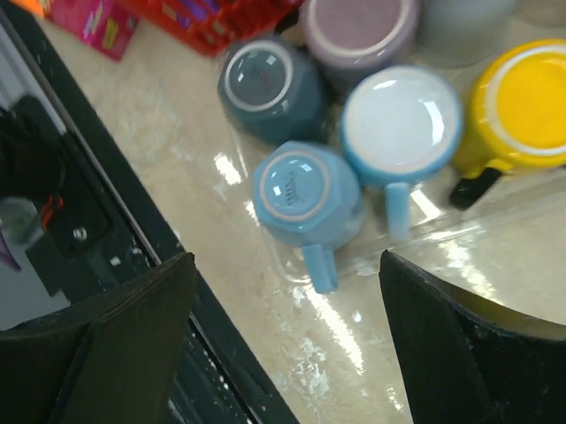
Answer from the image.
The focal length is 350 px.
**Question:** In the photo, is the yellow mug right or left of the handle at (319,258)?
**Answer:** Right.

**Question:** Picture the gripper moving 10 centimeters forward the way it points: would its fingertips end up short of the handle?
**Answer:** No.

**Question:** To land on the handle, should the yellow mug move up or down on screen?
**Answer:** Down.

